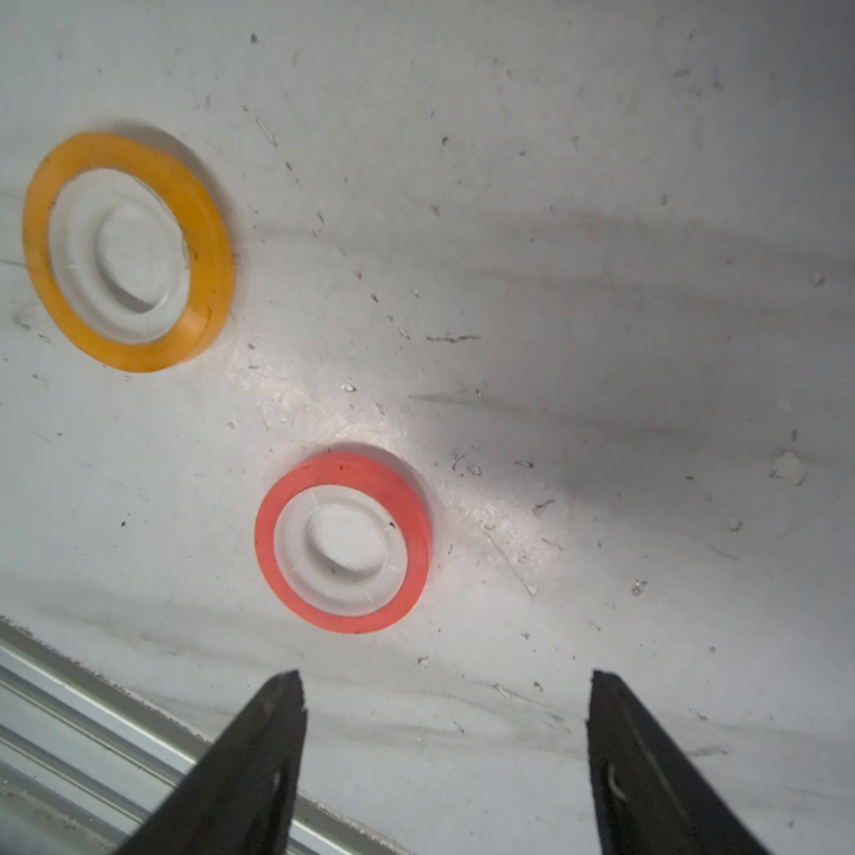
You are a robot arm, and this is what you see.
gap fingertips the red roll @ (345, 543) (centimeters): 6
